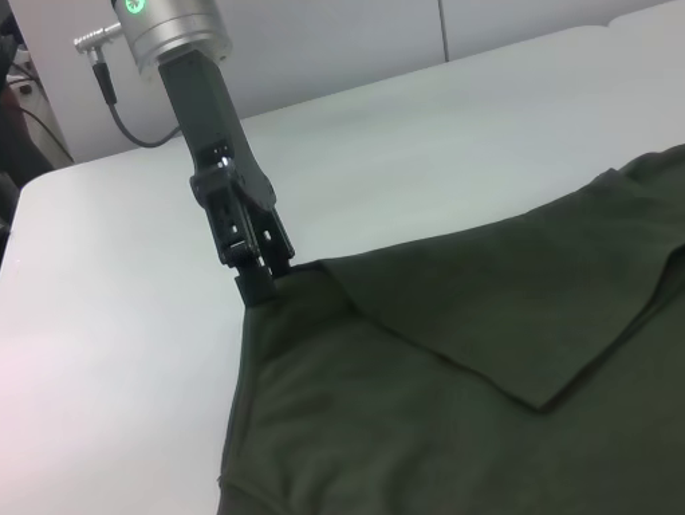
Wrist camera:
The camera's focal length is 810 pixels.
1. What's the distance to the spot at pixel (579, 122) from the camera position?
Somewhere near 65.2 centimeters.
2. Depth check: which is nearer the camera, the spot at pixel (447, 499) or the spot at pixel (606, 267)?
The spot at pixel (447, 499) is nearer the lens.
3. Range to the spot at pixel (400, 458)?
That's 38.4 centimeters.
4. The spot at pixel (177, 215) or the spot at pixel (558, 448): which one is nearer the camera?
The spot at pixel (558, 448) is closer.
